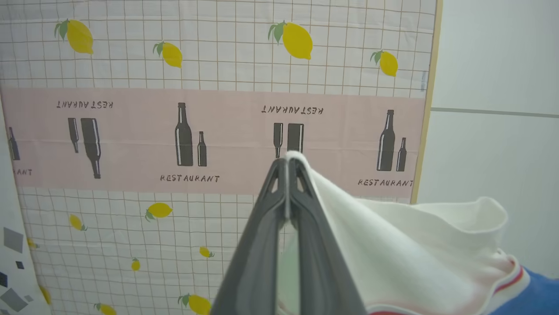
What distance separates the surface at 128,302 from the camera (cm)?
73.9 cm

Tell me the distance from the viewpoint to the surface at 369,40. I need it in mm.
579 mm

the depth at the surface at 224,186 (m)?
0.649 m

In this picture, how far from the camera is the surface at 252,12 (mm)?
549 mm

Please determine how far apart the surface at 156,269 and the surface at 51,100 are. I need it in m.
0.603 m

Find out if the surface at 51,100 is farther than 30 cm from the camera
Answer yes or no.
yes

